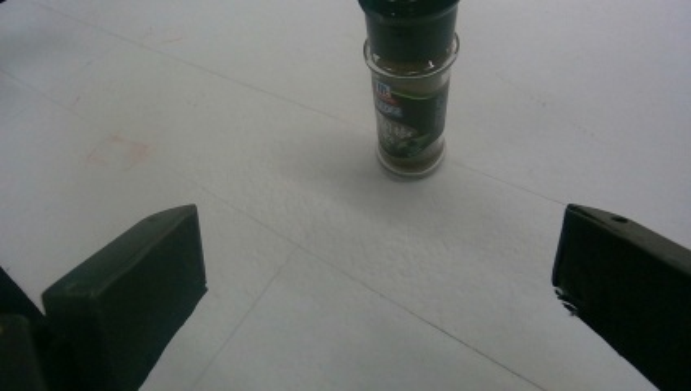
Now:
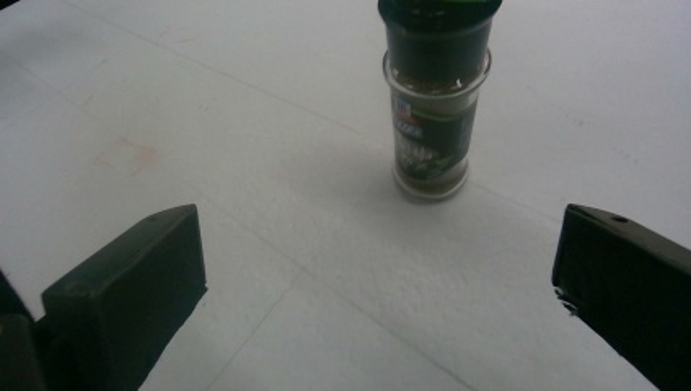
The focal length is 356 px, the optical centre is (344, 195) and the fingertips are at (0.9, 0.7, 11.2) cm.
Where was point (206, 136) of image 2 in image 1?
[197, 130]
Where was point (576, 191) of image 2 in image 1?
[542, 163]
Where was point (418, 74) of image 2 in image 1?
[395, 57]
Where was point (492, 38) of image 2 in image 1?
[461, 26]
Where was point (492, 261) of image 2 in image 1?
[470, 228]
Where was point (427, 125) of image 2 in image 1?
[405, 104]
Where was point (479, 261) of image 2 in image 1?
[459, 228]
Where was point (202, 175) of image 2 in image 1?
[196, 166]
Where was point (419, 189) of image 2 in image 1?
[401, 167]
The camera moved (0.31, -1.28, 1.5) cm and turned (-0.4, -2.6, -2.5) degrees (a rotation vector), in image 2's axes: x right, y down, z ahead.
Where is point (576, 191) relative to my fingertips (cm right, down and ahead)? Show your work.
Match in image 1: (542, 163)
Lens distortion: small
With the camera's turn undone = (542, 163) rotated by (0.4, 2.6, 2.5) degrees = (565, 169)
Shift in y = 169 - 191 = -22 px
Pixels from centre = 169 - 195 = -26 px
Depth = (focal length * move down - pixels from centre * move ahead) / shift = (356 * (-1.28) - (-26) * 1.5) / (-22) = (-455.68 - (-39)) / (-22) = -416.68 / (-22) = 18.9 cm
Right of the camera = (x - centre x) * depth / focal length = (576 - 344) * 18.9 / 356 = 12.3 cm
Down from the camera = (y - centre y) * depth / focal length = (191 - 195) * 18.9 / 356 = -0.2 cm
From the fingertips = (right, down, depth) - fingertips = (12.3, -0.2, 18.9) - (0.9, 0.7, 11.2) = (11.4, -0.9, 7.7) cm
Between the fingers? no
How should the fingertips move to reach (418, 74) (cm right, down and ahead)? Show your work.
Match in image 1: (395, 57)
Lens distortion: small
With the camera's turn undone = (395, 57) rotated by (0.4, 2.6, 2.5) degrees = (418, 56)
Shift in y = 56 - 74 = -18 px
Pixels from centre = 56 - 195 = -139 px
Depth = (focal length * move down - pixels from centre * move ahead) / shift = (356 * (-1.28) - (-139) * 1.5) / (-18) = (-455.68 - (-208.5)) / (-18) = -247.18 / (-18) = 13.7 cm
Right of the camera = (x - centre x) * depth / focal length = (418 - 344) * 13.7 / 356 = 2.8 cm
Down from the camera = (y - centre y) * depth / focal length = (74 - 195) * 13.7 / 356 = -4.7 cm
From the fingertips = (right, down, depth) - fingertips = (2.8, -4.7, 13.7) - (0.9, 0.7, 11.2) = (1.9, -5.4, 2.5) cm
Between the fingers? no
